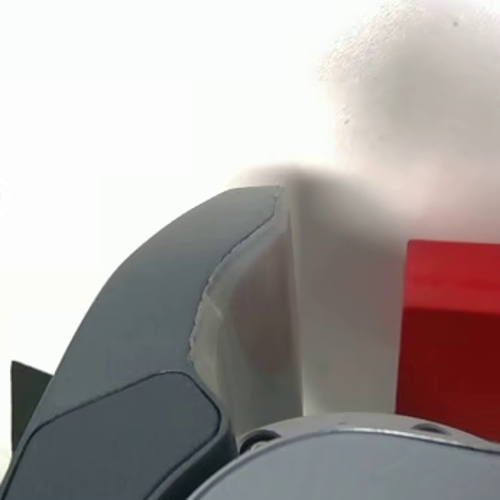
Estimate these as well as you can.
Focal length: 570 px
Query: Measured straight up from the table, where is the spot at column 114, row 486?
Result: Its height is 11.9 centimetres.
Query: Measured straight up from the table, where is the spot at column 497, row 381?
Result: It's 4.7 centimetres up.
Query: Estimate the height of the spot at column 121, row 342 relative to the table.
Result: It's 9.8 centimetres up.
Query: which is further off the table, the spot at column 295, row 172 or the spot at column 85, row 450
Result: It's the spot at column 85, row 450.
